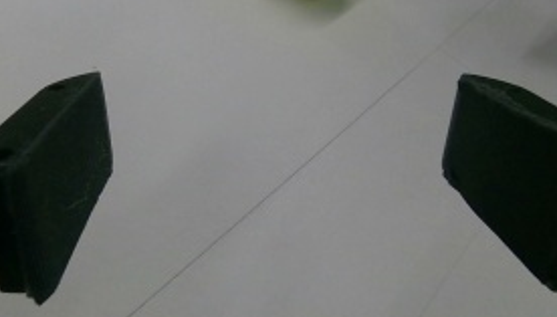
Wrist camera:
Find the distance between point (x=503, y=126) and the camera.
Somewhere near 3.5 inches.

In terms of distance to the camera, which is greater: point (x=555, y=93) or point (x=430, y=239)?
Point (x=555, y=93) is further.

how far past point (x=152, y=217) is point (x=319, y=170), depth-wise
Approximately 1.5 inches.

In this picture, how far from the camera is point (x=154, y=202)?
Estimated at 8.3 inches.

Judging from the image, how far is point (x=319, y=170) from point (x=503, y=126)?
Roughly 6.3 inches in a straight line.

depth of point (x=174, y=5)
I'd say 11.5 inches.

